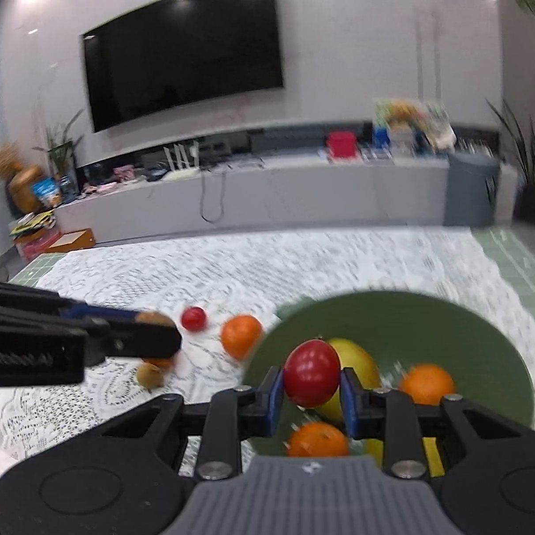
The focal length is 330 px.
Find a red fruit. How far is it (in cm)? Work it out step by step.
Location: (311, 369)
Edges: (312, 340), (312, 407)
Apparent span = 407 - 340 = 67 px
Actual span ≈ 3.1 cm
Distance = focal length * actual span / apparent span = 330 * 3.1 / 67 = 15.3 cm
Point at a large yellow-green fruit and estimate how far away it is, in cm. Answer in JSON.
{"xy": [353, 357], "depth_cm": 25.0}
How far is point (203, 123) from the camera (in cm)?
161.5
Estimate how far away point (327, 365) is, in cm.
14.2
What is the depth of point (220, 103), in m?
1.544
